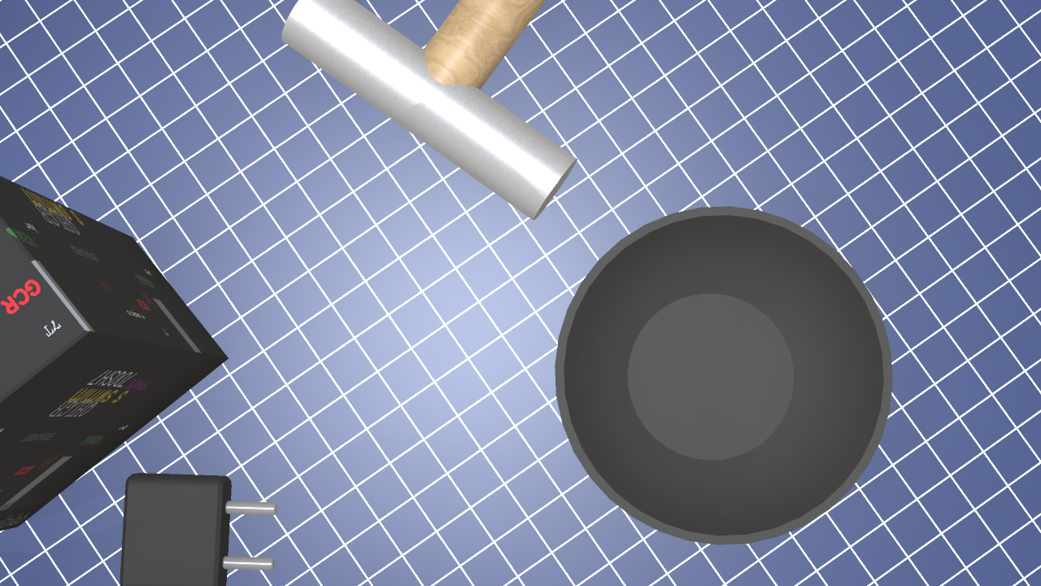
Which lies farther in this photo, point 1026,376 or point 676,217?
point 1026,376

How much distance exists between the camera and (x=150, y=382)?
44.3 centimetres

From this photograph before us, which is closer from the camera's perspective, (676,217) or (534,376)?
(676,217)

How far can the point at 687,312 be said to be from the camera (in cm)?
50.2

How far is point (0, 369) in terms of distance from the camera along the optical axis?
1.110 ft

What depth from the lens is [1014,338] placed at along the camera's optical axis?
0.506 m

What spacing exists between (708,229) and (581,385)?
0.069m

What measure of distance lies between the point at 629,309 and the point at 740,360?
44 mm

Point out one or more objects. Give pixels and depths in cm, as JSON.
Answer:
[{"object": "charger", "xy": [182, 531], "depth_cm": 48.1}]

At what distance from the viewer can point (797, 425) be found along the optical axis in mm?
495

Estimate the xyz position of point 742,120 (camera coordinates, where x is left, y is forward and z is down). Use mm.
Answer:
(-81, 512, -63)

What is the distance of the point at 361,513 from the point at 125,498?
81mm

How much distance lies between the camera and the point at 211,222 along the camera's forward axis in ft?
1.668

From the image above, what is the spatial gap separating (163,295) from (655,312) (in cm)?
17.1

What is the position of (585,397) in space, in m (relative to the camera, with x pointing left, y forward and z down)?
(-0.022, 0.483, 0.036)

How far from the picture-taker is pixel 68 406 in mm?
392

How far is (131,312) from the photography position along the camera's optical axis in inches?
15.83
